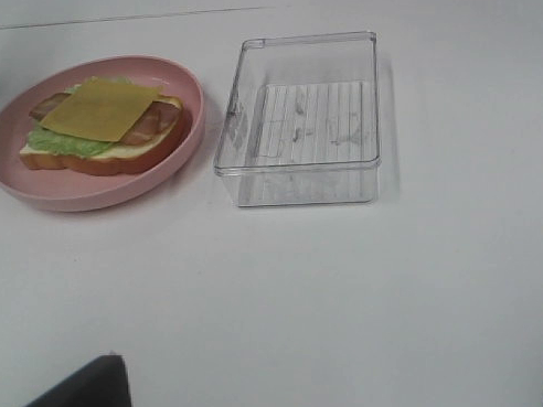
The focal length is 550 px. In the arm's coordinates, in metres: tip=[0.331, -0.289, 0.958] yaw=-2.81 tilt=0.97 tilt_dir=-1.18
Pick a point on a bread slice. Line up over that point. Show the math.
Bread slice: at (121, 159)
Spot straight below the gripper: below the image
Gap right in the image ≈ -0.193 m
Gap up in the image ≈ 0.293 m
Image right, in the arm's axes = (cos(yaw), sin(yaw)) = (cos(-2.81), sin(-2.81)) = (-0.946, -0.326)
Image up, in the arm's axes = (-sin(yaw), cos(yaw)) = (0.326, -0.946)
Move = gap right × image right + gap up × image up = -0.193 × (-0.946, -0.326) + 0.293 × (0.326, -0.946) = (0.278, -0.214) m
Goal = tip + move = (0.331, -0.289) + (0.278, -0.214) = (0.609, -0.503) m
Distance to move = √(0.278² + (-0.214)²) = 0.351 m
Lined up before moving (within 0.02 m)? 0.351 ≥ 0.02, so no
